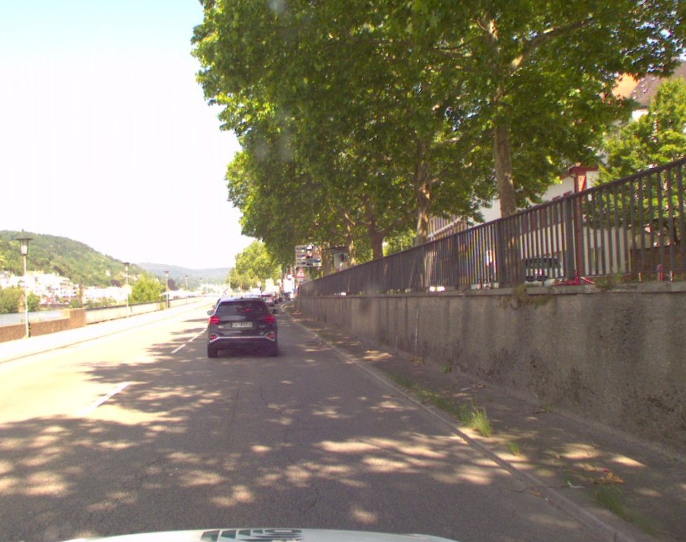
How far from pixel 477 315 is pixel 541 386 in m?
2.24

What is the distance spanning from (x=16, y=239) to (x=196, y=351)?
12650mm

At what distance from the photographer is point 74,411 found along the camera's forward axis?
7.72 metres

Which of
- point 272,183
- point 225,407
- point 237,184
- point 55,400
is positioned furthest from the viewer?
point 237,184

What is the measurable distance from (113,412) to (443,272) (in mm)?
6813

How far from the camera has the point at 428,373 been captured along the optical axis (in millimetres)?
11154

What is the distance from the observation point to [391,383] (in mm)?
10181

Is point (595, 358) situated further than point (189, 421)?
No

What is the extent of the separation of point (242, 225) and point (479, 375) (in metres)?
36.2

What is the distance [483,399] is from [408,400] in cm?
100

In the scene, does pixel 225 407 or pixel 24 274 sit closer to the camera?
pixel 225 407

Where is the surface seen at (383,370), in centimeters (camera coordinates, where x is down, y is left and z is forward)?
(183, -65, 1176)

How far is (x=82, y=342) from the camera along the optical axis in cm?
2288

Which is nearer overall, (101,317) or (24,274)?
(24,274)

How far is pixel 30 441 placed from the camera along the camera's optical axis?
6.13m

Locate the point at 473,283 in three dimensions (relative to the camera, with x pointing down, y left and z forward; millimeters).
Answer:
(201, -2013, 10511)

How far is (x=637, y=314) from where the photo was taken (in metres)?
6.00

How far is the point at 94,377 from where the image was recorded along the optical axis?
11.4 meters

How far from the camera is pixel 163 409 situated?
26.5 feet

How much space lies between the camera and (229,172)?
45.4m

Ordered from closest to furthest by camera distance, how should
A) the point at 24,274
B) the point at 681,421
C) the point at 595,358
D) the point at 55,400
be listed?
the point at 681,421, the point at 595,358, the point at 55,400, the point at 24,274

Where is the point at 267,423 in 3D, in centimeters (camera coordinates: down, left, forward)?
(178, 94, 721)

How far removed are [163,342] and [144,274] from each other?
4496 cm
